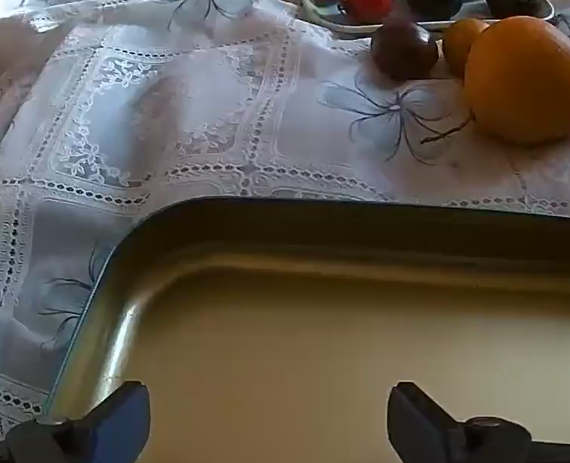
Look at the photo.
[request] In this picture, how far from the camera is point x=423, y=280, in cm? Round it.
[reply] 22 centimetres
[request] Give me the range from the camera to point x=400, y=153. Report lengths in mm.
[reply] 267 millimetres
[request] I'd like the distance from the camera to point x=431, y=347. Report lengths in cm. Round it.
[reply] 20 centimetres
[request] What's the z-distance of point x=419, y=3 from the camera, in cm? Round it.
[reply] 36 centimetres
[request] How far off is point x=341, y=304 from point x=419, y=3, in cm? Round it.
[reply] 24 centimetres
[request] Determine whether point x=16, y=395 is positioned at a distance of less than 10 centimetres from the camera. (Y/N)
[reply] N
